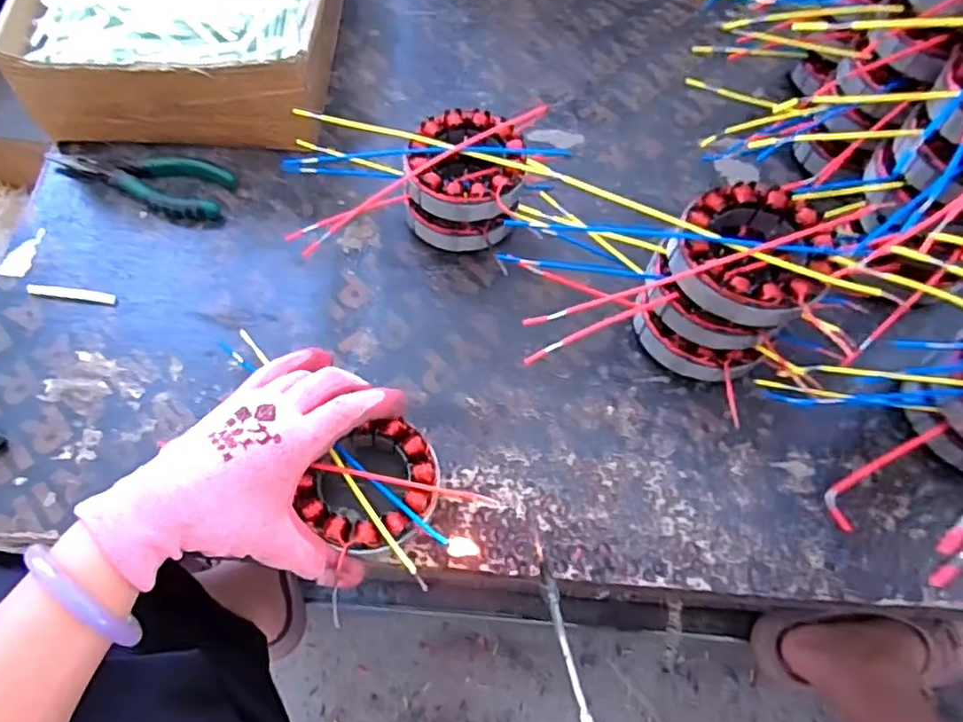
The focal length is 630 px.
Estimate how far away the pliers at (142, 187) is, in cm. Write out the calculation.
Opposite edges: (48, 161), (238, 182)
True size parallel to the image plane ≈ 15.5 cm
Apparent size = √((238 − 48)² + (182 − 161)²) = 191 px
Depth = focal length × true size / apparent size = 630 × 15.5 / 191 = 51.1 cm
